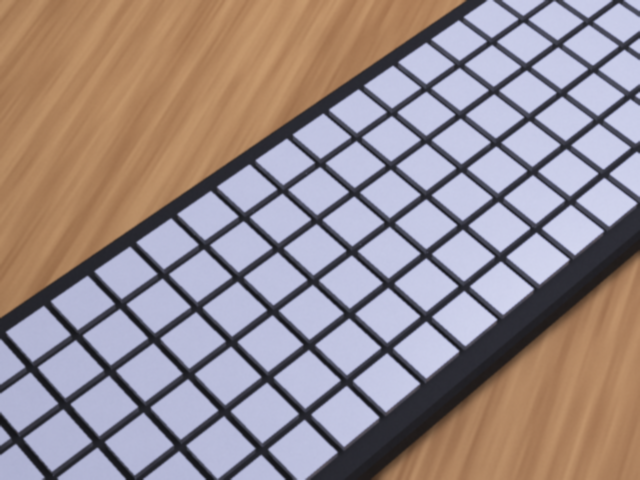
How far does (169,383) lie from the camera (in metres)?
0.44

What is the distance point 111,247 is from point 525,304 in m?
0.15

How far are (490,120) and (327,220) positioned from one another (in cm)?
8.0

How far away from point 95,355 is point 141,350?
0.02m

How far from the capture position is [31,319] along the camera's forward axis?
0.46m

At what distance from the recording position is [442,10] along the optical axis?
0.57m

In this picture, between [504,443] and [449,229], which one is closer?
[504,443]

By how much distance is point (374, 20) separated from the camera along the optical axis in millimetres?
564

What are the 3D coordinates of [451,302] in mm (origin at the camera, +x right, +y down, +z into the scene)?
(46, 22, 459)

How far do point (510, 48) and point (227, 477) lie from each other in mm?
217

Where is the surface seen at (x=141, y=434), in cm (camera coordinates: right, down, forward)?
(-5.9, 6.4, 42.9)

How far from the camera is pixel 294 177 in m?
0.49

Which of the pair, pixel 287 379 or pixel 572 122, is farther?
pixel 572 122

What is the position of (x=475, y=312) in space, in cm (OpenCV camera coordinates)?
(5.5, 2.5, 45.7)

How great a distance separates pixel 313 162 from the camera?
49.6cm

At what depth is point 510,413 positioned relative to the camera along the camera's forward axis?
0.45 meters

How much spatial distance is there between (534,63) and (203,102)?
0.447 ft

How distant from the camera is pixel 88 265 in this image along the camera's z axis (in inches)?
18.57

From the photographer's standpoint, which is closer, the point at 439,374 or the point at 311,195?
the point at 439,374

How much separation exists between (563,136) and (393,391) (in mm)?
132

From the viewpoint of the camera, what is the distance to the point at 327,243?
0.47 m
